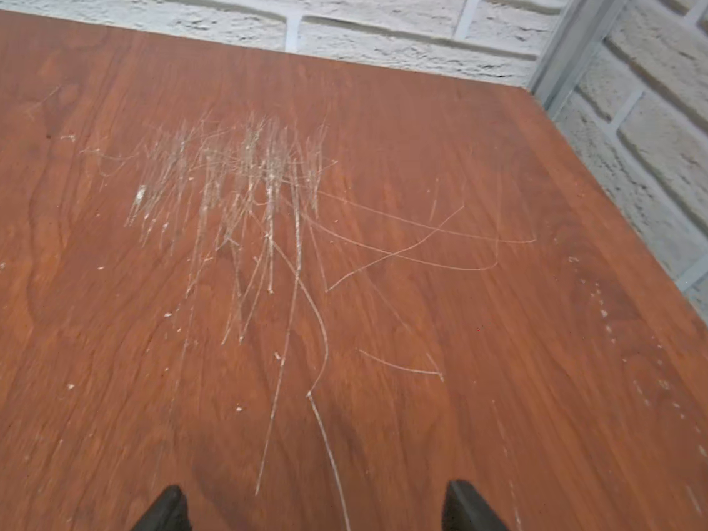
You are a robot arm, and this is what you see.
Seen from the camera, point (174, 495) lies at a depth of 3.4 inches.
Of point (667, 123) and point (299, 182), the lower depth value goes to point (299, 182).
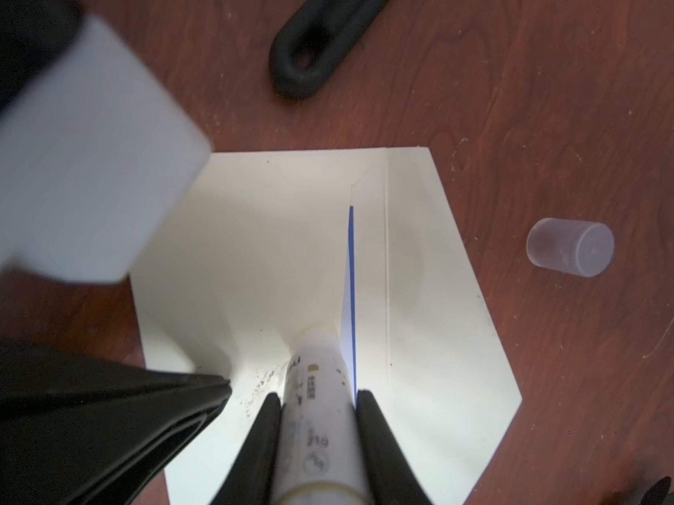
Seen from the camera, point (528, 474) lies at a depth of 7.8 inches.
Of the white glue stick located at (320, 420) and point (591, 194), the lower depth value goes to the white glue stick located at (320, 420).
